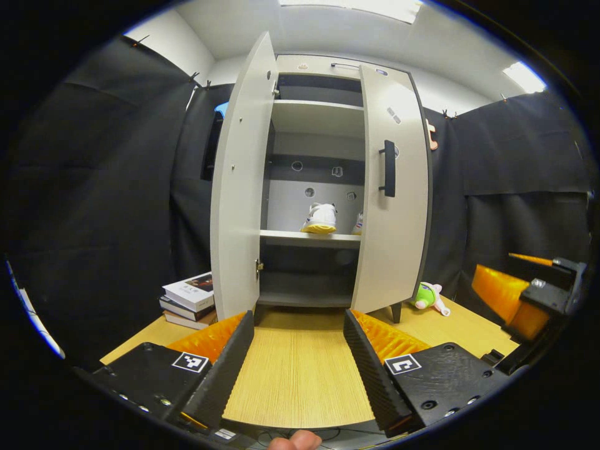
1. which is nearer, the point at (393, 334) or the point at (292, 200)
I'd say the point at (393, 334).
2. So how far away from us is the point at (254, 275) in this picture?
Close to 0.453 m.
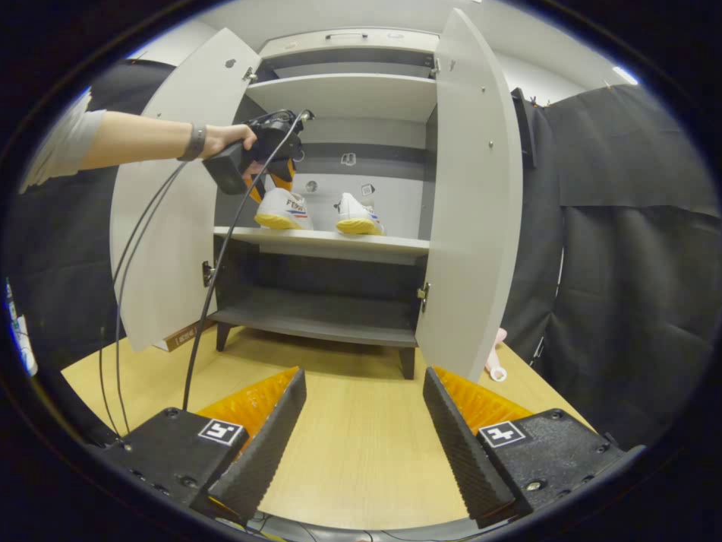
3. which is nearer, the point at (348, 239) or the point at (366, 271)
I'd say the point at (348, 239).
4. So how far away from us is the point at (367, 337) in this picture?
Close to 0.450 m.
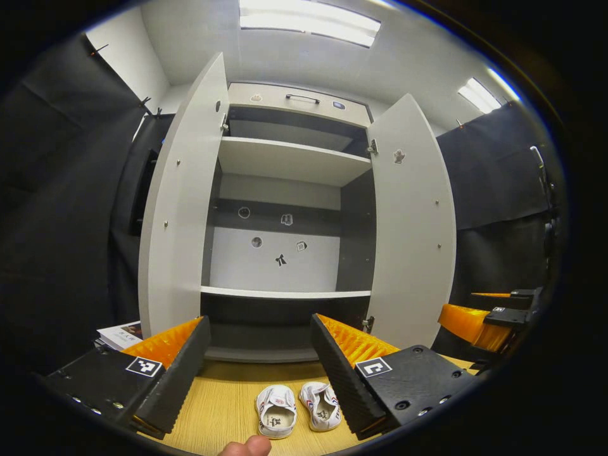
5. which is nearer, the point at (363, 262) or the point at (217, 150)
I'd say the point at (217, 150).
6. So how far away from us is the point at (188, 332) in this picture?
Close to 0.104 m.
